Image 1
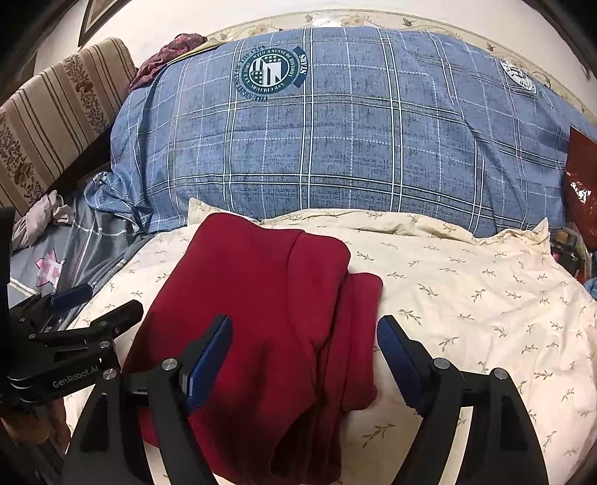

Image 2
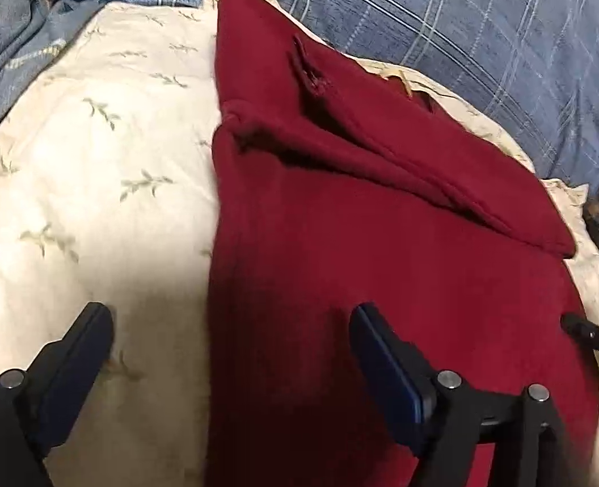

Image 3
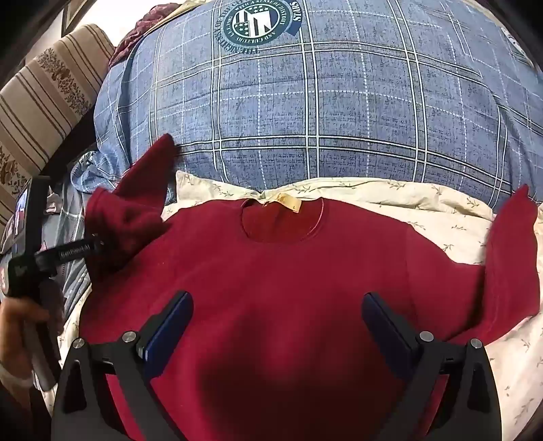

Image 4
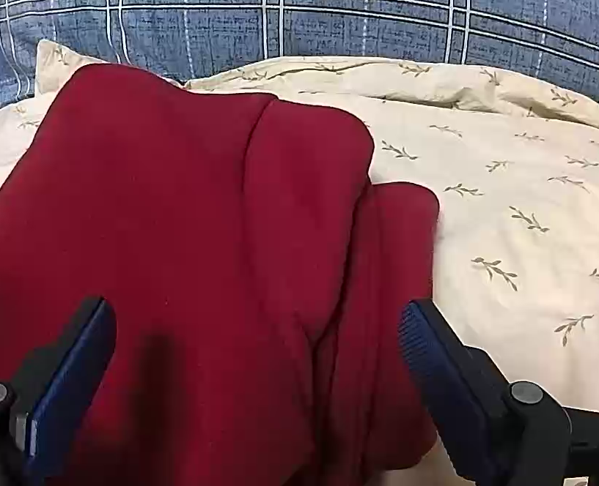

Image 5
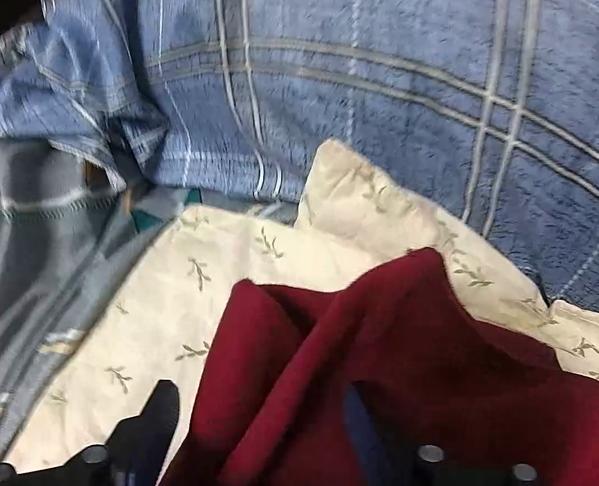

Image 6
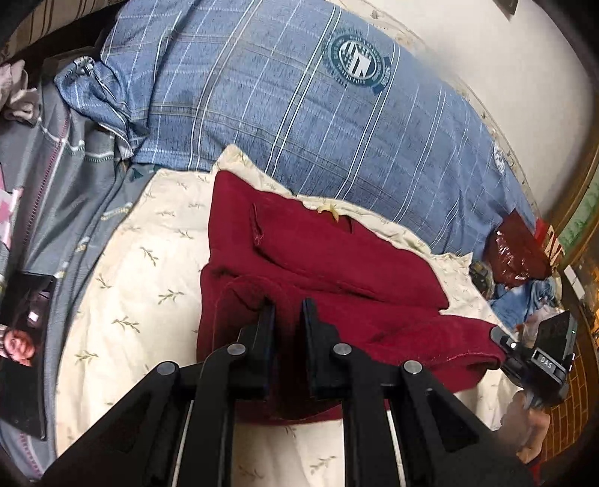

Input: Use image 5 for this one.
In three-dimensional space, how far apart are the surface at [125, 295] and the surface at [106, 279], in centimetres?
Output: 1.9
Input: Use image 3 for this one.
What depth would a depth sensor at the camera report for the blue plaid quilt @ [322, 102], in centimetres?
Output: 24.1
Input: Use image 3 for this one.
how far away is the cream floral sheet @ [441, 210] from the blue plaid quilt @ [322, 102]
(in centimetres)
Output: 22.6
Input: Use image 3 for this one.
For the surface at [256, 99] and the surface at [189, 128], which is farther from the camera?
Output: surface at [189, 128]
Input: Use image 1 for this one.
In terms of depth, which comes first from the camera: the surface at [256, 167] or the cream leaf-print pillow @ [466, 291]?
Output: cream leaf-print pillow @ [466, 291]
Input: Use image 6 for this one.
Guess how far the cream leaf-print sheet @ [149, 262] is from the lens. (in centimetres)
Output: 18.7
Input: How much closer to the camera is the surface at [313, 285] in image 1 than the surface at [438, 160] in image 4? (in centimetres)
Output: 10.0
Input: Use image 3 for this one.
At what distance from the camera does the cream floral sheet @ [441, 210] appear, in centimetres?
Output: 22.8
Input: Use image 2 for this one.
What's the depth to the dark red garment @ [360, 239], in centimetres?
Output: 16.8
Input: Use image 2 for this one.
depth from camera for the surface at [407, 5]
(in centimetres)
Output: 31.9
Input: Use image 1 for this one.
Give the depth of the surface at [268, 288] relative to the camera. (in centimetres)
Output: 19.0
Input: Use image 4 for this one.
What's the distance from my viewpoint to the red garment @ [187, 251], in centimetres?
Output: 16.2
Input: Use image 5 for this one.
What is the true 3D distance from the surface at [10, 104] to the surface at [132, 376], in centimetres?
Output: 26.3
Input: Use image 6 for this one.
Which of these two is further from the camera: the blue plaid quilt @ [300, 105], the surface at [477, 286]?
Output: surface at [477, 286]
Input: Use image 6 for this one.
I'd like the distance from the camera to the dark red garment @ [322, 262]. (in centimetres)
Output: 26.3
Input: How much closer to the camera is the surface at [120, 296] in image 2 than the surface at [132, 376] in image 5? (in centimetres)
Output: 4.4
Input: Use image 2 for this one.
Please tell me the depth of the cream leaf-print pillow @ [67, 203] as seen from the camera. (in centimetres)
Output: 11.5
